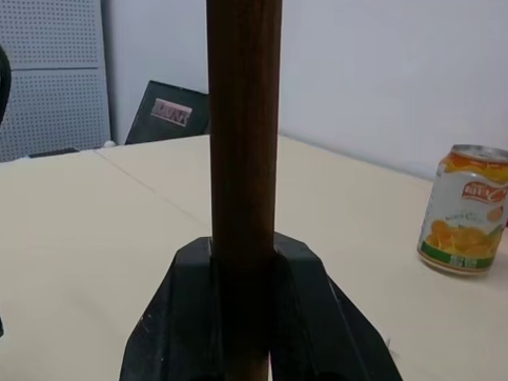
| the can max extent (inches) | 5 |
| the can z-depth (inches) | 14 |
